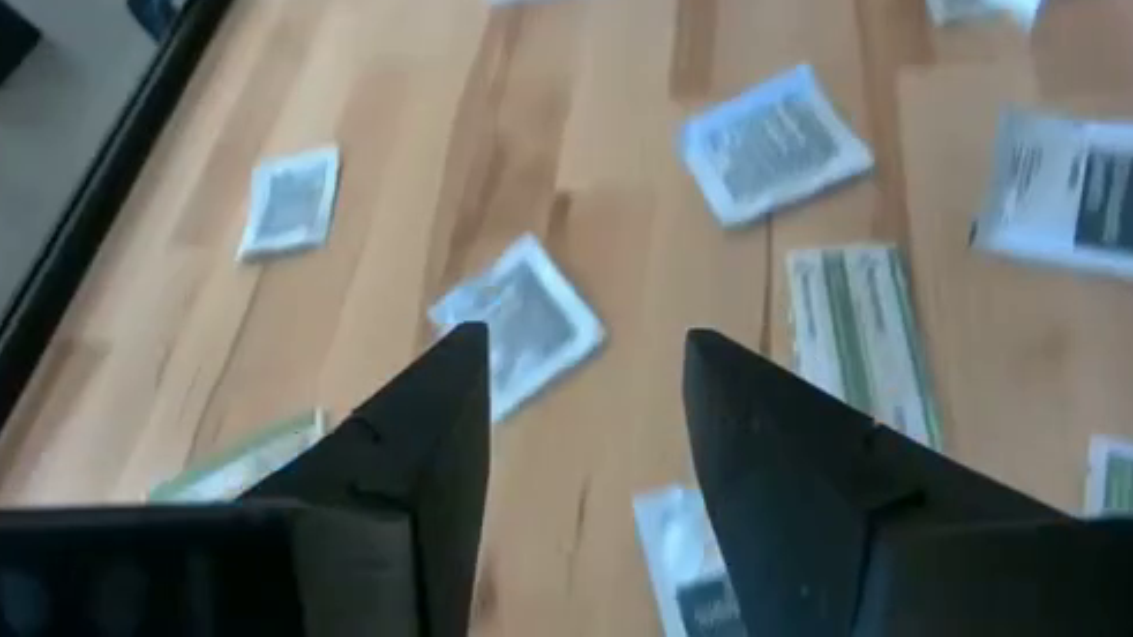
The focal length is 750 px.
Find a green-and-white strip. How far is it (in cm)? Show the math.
Location: (859, 358)
Edges: (799, 362), (917, 339)
Apparent span = √((917 − 799)² + (362 − 339)²) = 120 px
Physical span ≈ 3.5 cm
Depth = focal length × physical span ÷ apparent span = 750 × 3.5 ÷ 120 = 21.9 cm
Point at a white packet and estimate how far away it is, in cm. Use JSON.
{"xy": [1097, 197], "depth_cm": 22.4}
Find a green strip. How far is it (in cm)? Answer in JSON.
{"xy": [834, 266], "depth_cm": 24.5}
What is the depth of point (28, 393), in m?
0.37
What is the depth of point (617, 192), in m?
0.30
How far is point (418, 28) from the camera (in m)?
0.41
